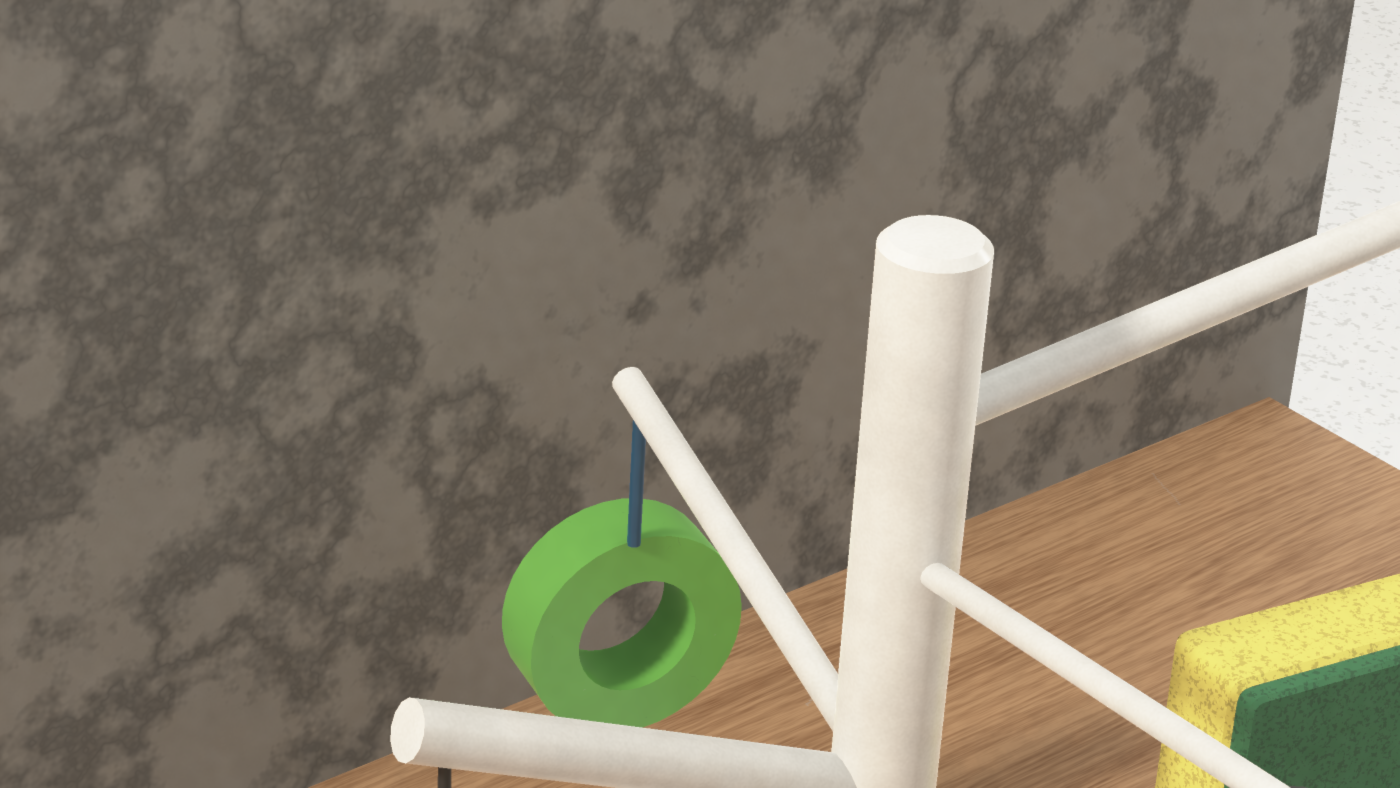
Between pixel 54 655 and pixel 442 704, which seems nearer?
pixel 442 704

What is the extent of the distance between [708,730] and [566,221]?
166mm

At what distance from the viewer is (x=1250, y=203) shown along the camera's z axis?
1114 mm

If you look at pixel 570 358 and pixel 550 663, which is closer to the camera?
pixel 550 663

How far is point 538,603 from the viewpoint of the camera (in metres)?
0.81

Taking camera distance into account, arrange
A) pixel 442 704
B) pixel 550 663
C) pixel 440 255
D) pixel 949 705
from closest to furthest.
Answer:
1. pixel 442 704
2. pixel 550 663
3. pixel 440 255
4. pixel 949 705

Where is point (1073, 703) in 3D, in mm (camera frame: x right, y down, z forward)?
(113, 94, 998)

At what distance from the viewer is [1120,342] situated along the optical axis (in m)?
0.67

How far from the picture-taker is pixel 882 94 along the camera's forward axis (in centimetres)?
97.3

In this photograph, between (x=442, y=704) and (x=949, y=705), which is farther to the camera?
(x=949, y=705)

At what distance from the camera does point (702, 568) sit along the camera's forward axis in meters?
0.82

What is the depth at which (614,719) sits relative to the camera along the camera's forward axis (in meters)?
0.83

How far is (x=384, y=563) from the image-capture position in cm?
92.3

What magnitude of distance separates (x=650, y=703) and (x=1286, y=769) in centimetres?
18.2

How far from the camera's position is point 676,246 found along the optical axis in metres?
0.94

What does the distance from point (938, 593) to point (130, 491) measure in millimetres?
274

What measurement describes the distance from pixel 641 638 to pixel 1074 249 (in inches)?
11.01

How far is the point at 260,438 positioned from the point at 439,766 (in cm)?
24.8

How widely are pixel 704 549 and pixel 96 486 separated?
0.523ft

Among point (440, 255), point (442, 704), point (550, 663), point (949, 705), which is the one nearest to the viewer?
point (442, 704)

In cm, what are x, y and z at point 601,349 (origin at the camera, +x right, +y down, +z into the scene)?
(-2.8, -1.3, 94.2)

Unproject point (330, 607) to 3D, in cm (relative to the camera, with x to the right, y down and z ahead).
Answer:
(-10.3, 6.0, 91.7)

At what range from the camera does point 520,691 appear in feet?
3.22
